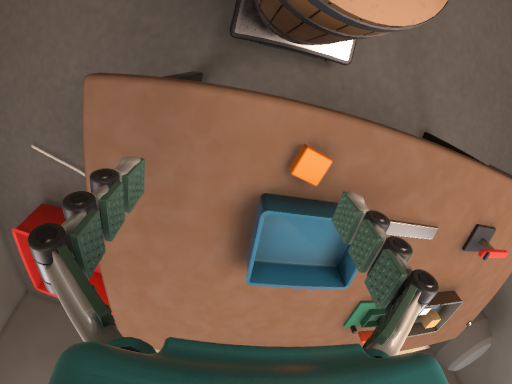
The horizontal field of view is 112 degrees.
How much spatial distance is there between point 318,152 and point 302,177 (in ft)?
0.138

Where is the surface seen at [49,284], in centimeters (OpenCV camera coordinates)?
(-7.3, 3.3, 6.9)

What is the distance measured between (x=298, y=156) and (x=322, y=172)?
0.041 m

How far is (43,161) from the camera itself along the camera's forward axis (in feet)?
3.755

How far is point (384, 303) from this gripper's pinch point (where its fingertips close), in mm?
95

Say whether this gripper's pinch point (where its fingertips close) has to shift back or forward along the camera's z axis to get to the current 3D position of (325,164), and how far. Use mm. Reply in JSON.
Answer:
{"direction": "forward", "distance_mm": 208}

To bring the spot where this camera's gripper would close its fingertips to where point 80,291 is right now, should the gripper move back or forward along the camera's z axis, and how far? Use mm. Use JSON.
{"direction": "back", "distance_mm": 94}

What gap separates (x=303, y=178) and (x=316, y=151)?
0.140 feet

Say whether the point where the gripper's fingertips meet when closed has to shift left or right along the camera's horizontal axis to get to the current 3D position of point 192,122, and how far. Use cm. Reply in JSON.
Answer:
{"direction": "left", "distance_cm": 8.0}

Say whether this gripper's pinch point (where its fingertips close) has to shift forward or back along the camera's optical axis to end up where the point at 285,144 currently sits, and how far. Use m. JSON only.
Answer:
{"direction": "forward", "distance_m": 0.215}

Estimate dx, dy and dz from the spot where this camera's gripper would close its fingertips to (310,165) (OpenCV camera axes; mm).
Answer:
(82, -36, 208)

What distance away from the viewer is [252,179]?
0.388 m

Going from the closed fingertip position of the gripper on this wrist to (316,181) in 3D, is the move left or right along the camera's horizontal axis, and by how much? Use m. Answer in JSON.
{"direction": "right", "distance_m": 0.094}

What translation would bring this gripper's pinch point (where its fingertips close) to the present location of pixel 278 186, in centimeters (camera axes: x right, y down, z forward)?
(4.1, -0.8, 24.6)

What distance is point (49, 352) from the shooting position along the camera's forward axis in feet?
4.272

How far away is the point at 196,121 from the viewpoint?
34.3 cm

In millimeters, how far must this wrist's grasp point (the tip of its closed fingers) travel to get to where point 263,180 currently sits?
241

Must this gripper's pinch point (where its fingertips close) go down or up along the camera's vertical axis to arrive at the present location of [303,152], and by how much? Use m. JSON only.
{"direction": "up", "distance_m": 0.054}

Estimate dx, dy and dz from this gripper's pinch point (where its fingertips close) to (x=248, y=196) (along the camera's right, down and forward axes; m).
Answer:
(-0.005, 0.007, 0.251)

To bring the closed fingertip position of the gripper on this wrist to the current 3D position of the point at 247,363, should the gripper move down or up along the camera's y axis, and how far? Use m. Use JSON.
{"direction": "down", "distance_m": 0.032}
